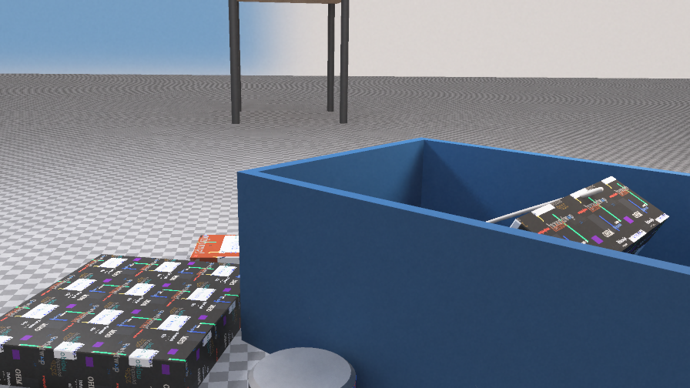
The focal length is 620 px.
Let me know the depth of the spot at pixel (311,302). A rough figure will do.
53 cm
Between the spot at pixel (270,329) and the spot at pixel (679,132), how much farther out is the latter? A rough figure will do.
155 cm
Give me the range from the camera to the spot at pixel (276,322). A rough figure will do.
57 cm
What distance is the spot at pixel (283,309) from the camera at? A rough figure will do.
56 cm
